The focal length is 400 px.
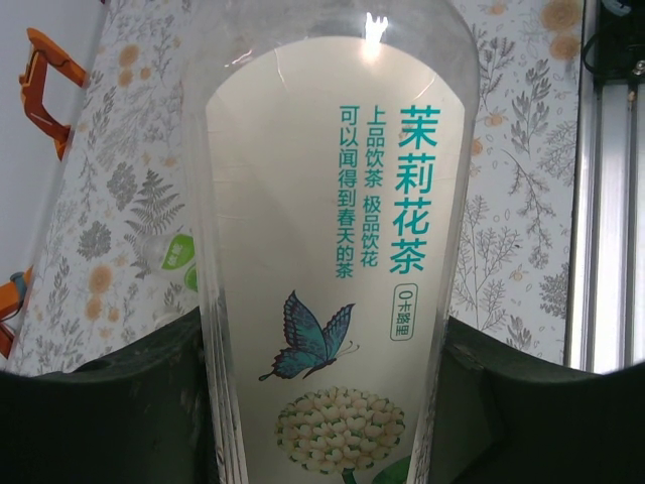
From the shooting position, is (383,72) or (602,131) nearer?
(383,72)

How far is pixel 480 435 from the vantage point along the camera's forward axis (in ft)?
0.237

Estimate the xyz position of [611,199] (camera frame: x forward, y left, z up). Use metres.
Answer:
(0.379, -0.284, 0.042)

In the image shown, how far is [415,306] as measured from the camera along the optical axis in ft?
0.245

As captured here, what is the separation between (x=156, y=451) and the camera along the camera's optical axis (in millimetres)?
69

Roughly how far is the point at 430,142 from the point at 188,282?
1.376ft

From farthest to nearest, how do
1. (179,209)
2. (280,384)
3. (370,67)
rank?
(179,209) → (280,384) → (370,67)

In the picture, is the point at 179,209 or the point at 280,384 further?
the point at 179,209

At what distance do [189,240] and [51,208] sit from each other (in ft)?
1.063

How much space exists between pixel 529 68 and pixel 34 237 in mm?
738

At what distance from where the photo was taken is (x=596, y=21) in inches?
16.29

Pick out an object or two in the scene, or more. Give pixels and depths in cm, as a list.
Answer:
- butterfly (311, 344): 7.9 cm
- rail (610, 202): 37.9 cm

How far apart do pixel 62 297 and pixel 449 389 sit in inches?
24.92

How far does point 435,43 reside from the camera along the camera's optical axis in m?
0.063

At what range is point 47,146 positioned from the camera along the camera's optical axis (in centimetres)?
63.8

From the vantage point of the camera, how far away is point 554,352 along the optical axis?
1.209 ft

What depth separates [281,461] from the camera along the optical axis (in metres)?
0.090

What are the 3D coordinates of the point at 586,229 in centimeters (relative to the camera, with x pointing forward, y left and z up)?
(38.1, -26.0, 1.3)
